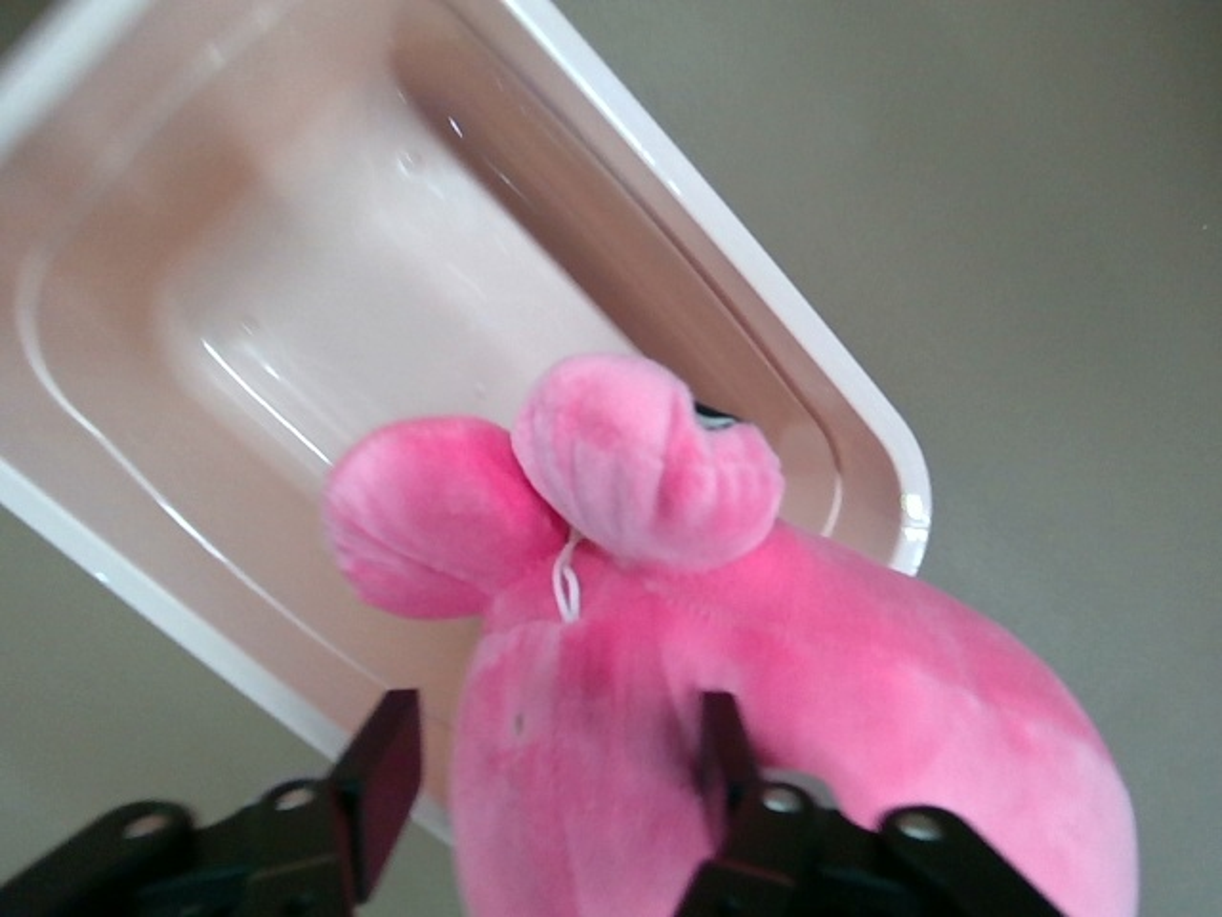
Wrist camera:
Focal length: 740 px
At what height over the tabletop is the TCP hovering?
The drop is 25.2 centimetres.
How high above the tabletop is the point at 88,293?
Its height is 1.7 centimetres.
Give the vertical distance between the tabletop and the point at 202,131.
It's 2.6 centimetres up.
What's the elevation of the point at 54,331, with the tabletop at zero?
It's 2.1 centimetres up.
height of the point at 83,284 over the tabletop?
Its height is 1.9 centimetres.
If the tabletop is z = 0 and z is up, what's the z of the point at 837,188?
It's 0.0 centimetres up.
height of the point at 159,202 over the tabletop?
It's 1.8 centimetres up.
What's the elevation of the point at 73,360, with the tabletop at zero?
It's 1.5 centimetres up.
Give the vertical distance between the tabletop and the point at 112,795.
Its height is 0.0 centimetres.
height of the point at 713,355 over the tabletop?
It's 1.7 centimetres up.
